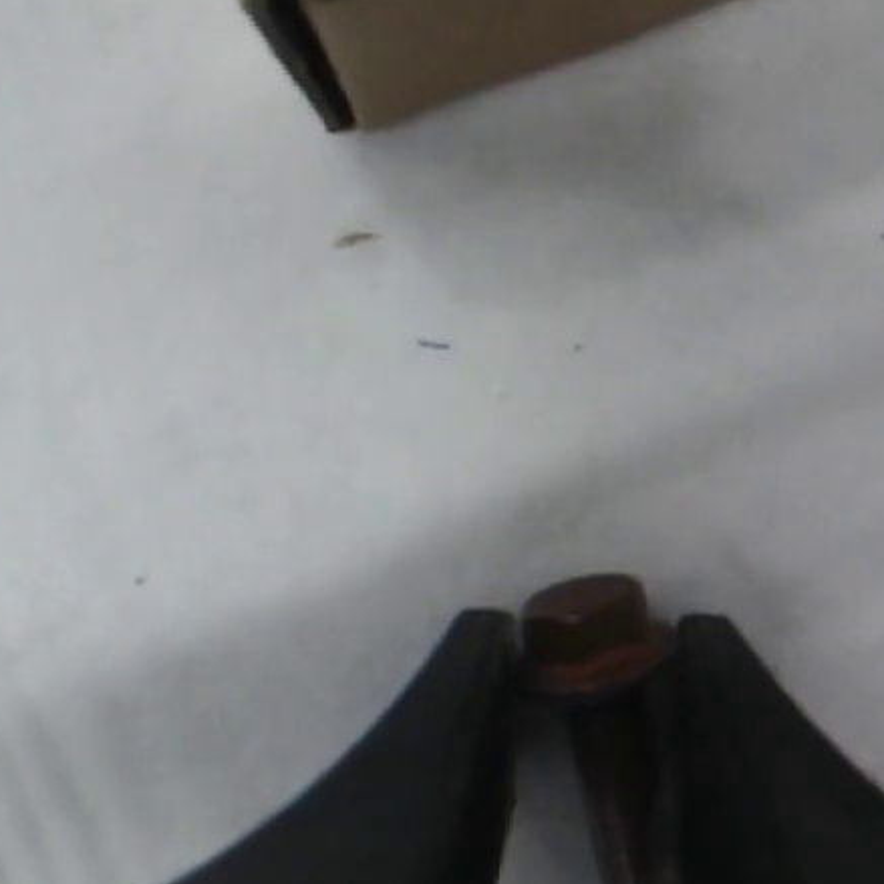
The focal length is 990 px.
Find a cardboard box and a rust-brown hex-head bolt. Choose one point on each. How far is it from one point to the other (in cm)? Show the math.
Cardboard box: at (377, 49), depth ≈ 10.1 cm
Rust-brown hex-head bolt: at (593, 641), depth ≈ 10.8 cm
Offset across the image ≈ 6.5 cm
Depth offset = 10.8 − 10.1 = 0.7 cm
Straight-line distance = √(offset across the image² + depth offset²) = √(6.5² + 0.7²) = 6.5 cm
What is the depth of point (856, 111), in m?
0.132
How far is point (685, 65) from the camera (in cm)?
13.0
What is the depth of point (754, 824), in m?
0.078
